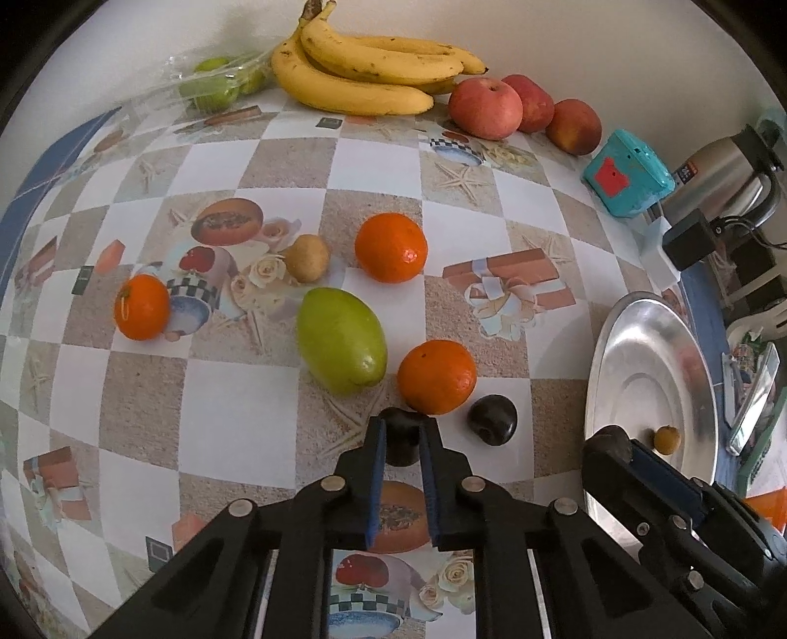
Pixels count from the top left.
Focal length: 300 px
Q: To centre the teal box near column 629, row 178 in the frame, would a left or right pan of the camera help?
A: Right
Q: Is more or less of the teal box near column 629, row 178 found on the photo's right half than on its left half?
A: More
